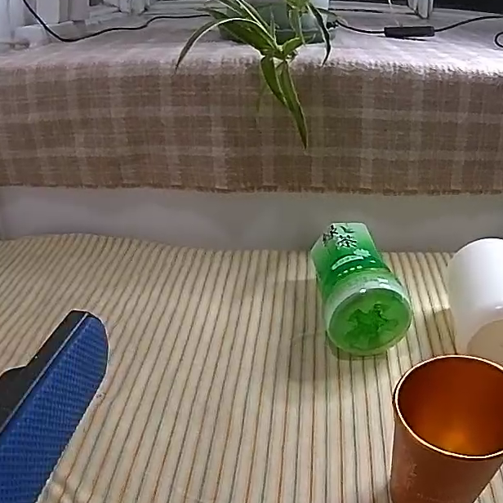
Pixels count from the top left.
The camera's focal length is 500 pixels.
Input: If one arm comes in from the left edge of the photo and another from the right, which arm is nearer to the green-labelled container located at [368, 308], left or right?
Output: right
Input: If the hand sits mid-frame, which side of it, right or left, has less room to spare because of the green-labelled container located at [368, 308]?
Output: right
